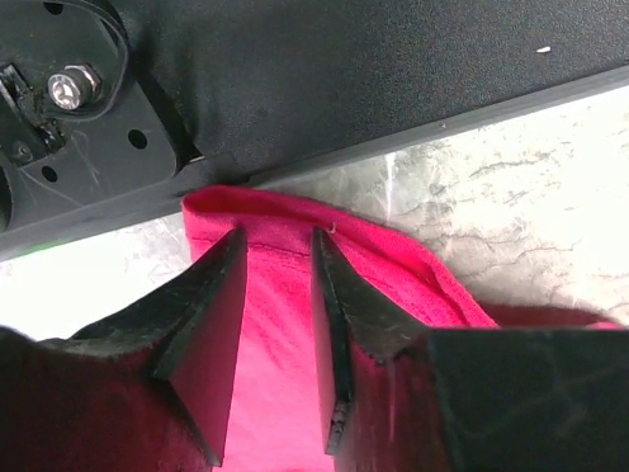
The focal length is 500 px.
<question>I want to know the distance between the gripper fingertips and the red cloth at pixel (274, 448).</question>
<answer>11.2 cm</answer>
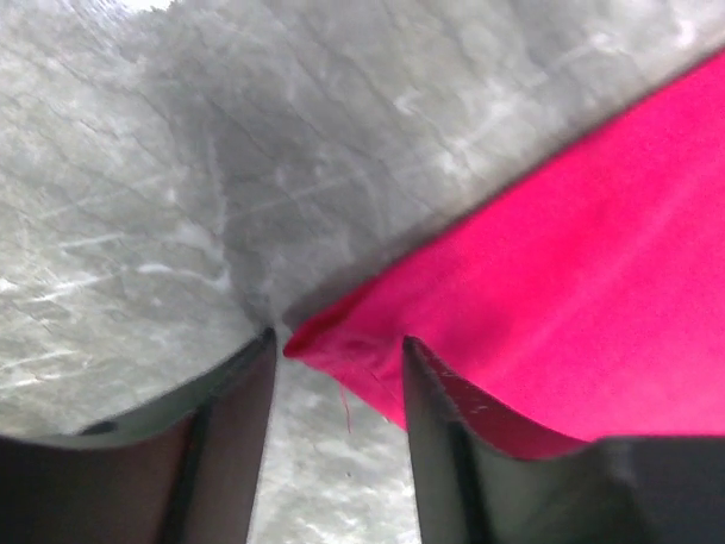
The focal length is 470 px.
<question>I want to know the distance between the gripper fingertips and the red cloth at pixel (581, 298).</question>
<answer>8.3 cm</answer>
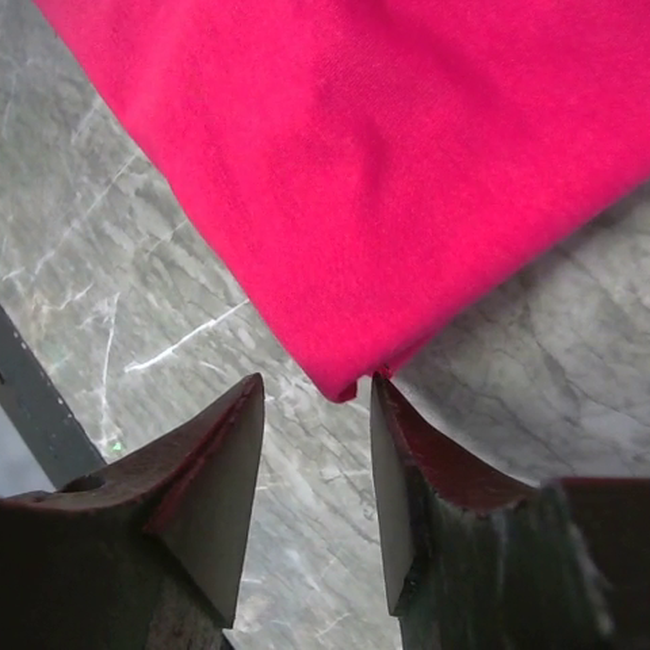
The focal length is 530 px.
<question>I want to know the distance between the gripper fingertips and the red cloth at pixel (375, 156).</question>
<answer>6.5 cm</answer>
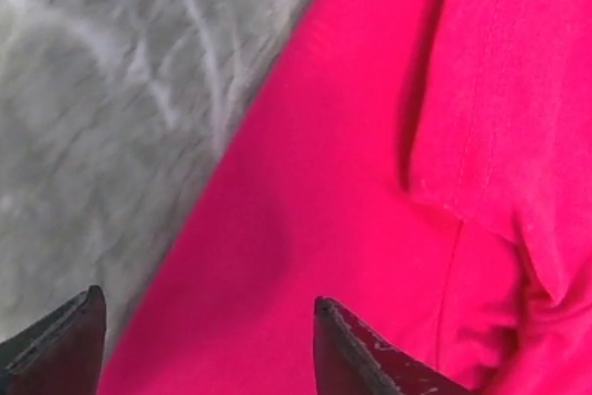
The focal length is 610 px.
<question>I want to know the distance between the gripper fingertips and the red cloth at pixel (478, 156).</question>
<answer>8.1 cm</answer>
